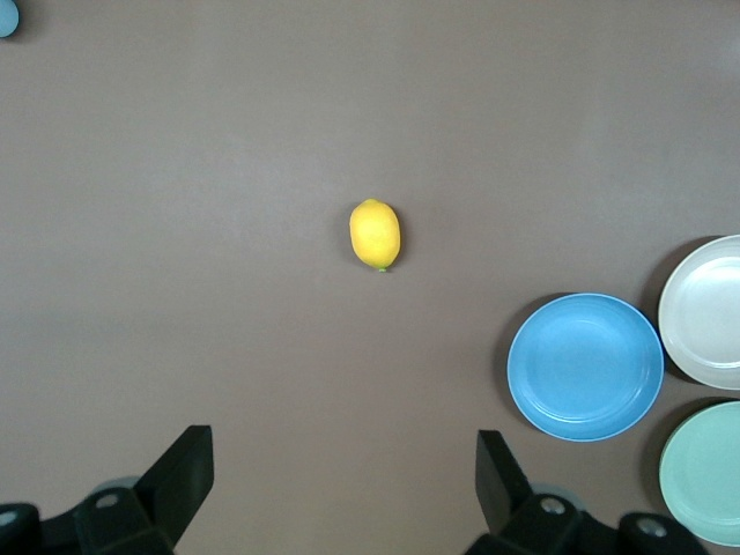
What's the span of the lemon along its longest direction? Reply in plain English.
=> I'd guess 8.6 cm.
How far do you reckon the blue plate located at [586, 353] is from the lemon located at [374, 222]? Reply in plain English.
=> The distance is about 32.3 cm.
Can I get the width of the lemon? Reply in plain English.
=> 6.1 cm wide.
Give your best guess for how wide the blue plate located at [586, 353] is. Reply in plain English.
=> Just about 19.1 cm.
